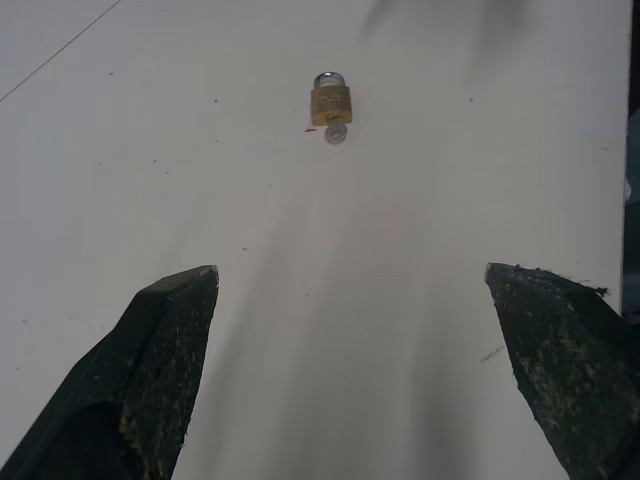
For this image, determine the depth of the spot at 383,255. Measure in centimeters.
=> 18.6 cm
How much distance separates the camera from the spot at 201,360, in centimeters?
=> 8.8 cm
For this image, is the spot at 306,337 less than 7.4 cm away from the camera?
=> No
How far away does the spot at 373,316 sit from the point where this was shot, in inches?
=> 6.8 in
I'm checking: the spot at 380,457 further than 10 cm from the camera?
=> Yes
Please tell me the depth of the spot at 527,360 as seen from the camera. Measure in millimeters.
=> 83 mm
